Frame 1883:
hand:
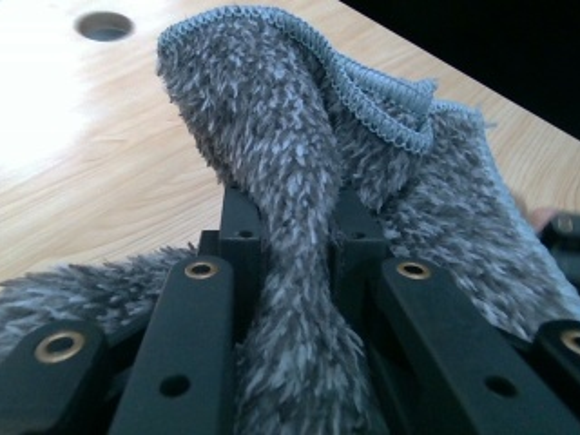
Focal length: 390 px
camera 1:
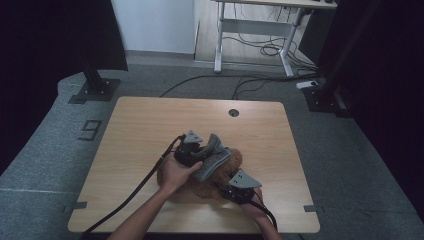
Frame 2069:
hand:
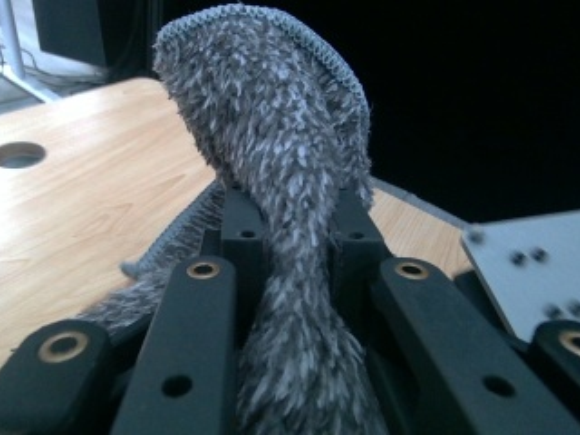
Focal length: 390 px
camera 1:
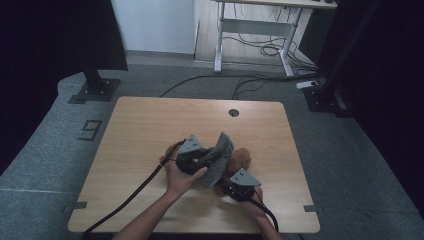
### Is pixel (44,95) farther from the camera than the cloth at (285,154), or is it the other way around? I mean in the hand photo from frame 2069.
Pixel (44,95).

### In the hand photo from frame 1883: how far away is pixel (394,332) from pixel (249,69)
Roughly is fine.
73 millimeters.

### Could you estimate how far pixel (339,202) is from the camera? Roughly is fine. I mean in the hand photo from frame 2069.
100 millimeters.

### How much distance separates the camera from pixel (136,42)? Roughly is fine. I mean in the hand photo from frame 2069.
1608 millimeters.

